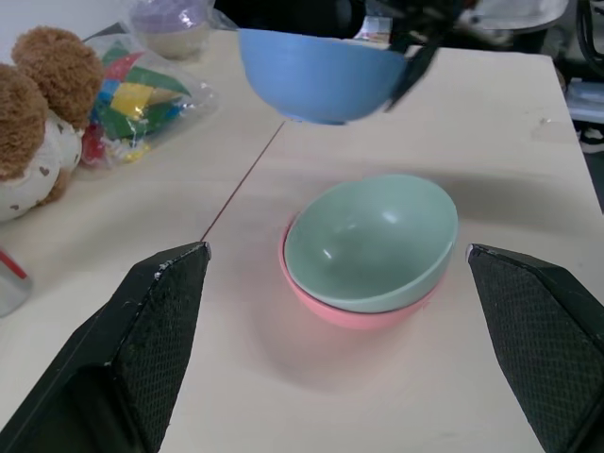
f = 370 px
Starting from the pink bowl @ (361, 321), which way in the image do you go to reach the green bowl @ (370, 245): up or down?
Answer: up
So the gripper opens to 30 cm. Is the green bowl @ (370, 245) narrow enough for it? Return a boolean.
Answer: true
